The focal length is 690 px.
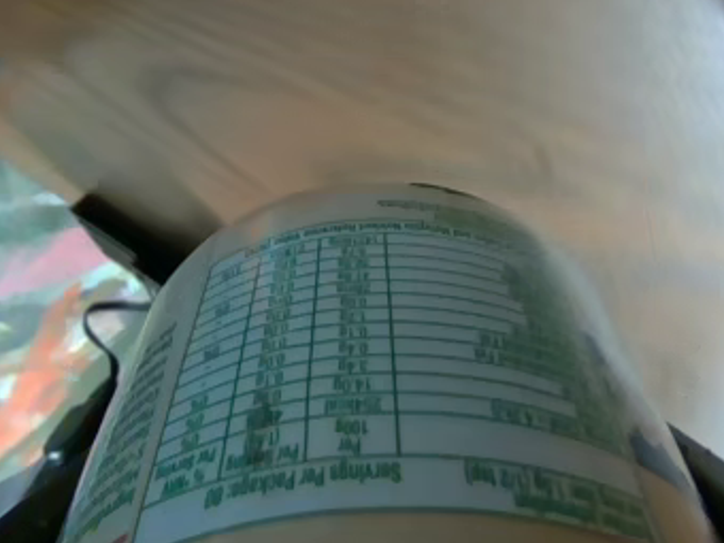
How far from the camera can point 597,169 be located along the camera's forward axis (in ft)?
0.519

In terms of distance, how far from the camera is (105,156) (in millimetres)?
442

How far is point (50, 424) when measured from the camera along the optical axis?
1.136 metres

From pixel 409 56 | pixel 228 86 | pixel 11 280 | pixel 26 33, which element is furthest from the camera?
pixel 11 280

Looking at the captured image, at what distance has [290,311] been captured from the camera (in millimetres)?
75

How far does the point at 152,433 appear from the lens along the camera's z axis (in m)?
0.071

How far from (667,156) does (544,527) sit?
10.7 cm

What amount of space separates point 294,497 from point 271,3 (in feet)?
0.549

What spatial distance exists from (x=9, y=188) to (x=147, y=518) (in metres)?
0.978

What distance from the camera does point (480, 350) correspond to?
0.070 meters

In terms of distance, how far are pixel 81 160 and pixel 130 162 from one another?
0.346ft

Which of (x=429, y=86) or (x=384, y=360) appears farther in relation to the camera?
(x=429, y=86)

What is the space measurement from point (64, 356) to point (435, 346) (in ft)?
3.771

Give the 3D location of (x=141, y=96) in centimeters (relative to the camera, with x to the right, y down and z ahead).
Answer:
(-10.3, -8.2, 32.0)

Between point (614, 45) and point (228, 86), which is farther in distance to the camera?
point (228, 86)

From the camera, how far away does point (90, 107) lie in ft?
1.270

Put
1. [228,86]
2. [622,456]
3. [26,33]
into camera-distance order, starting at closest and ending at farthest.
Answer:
[622,456], [228,86], [26,33]

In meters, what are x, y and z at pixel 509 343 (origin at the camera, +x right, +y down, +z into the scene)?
(0.015, 0.007, 0.072)

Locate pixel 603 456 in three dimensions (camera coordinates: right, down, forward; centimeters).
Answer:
(2.3, 1.7, 6.6)

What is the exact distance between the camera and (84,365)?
1.143 m

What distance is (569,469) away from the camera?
0.204 ft

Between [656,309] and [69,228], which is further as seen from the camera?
[69,228]

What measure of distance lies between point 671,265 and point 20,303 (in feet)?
3.351
